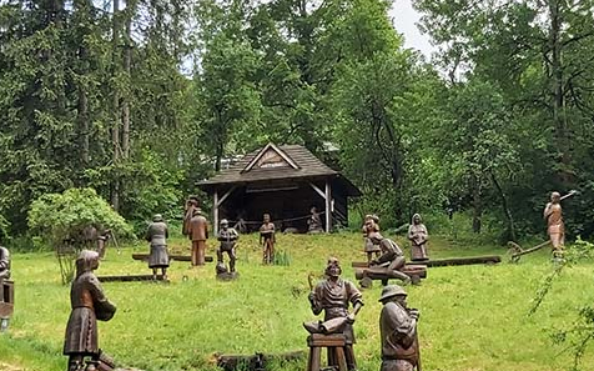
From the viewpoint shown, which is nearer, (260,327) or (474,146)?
(260,327)

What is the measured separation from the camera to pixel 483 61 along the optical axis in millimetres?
33574

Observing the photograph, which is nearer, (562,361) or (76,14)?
(562,361)

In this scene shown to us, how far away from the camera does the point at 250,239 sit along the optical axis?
3403 cm

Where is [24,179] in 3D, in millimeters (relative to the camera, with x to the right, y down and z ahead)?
(-10705, -250, 34902)

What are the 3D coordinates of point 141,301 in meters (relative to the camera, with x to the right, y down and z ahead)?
(-3.15, 2.37, 17.86)

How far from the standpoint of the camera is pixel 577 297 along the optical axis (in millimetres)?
16219

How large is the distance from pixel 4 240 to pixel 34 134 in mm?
4454

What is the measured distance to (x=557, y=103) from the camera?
32467 millimetres

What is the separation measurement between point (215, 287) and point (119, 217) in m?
10.00

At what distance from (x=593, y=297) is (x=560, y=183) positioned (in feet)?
55.0

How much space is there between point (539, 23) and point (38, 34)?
20.0 meters

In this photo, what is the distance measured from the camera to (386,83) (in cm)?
3840

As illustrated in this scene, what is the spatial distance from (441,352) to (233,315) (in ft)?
14.8

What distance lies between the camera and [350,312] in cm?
1273

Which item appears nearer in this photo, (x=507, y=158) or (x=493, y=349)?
(x=493, y=349)

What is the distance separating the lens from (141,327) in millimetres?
15322

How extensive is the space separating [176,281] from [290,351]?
28.5 feet

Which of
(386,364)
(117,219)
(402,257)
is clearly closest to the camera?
(386,364)

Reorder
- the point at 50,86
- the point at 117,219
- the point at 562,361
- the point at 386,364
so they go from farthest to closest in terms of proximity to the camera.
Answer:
1. the point at 50,86
2. the point at 117,219
3. the point at 562,361
4. the point at 386,364

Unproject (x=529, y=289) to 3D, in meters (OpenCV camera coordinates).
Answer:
(4.87, 2.17, 17.60)

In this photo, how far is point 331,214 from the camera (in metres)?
38.0

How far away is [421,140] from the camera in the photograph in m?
35.4
